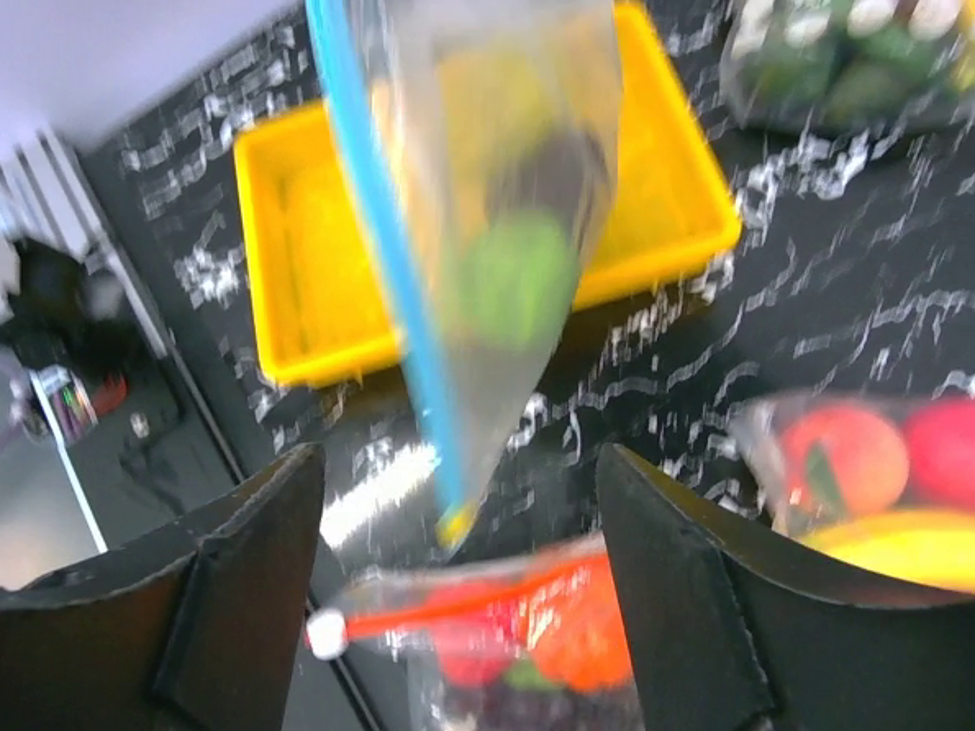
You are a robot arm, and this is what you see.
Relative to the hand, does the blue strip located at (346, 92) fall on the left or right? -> For the blue strip located at (346, 92), it's left.
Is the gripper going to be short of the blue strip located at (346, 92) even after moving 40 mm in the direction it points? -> Yep.
